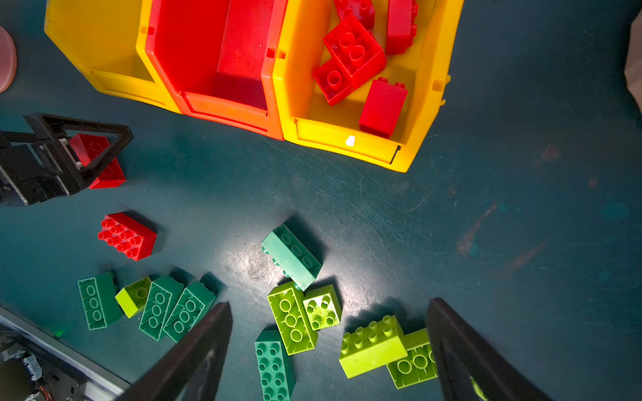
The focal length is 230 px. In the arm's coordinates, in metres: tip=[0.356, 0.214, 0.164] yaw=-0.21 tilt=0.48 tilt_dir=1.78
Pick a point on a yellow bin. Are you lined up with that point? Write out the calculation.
Yellow bin: at (317, 126)
Going straight down, the gripper lands at: (353, 240)
Offset right in the picture ~ -0.029 m
Offset up in the picture ~ 0.104 m
Picture right, in the arm's axes = (cos(yaw), sin(yaw)) = (cos(-0.21), sin(-0.21)) = (0.978, -0.208)
Picture up, in the arm's axes = (-sin(yaw), cos(yaw)) = (0.208, 0.978)
Move = offset right * picture right + offset up * picture up = -0.029 * (0.978, -0.208) + 0.104 * (0.208, 0.978) = (-0.007, 0.108) m
New position = tip + move = (0.356, 0.214) + (-0.007, 0.108) = (0.349, 0.322) m
Length of the move = sqrt((-0.007)**2 + 0.108**2) = 0.108 m
Lined up (within 0.02 m)? 0.108 >= 0.02, so no
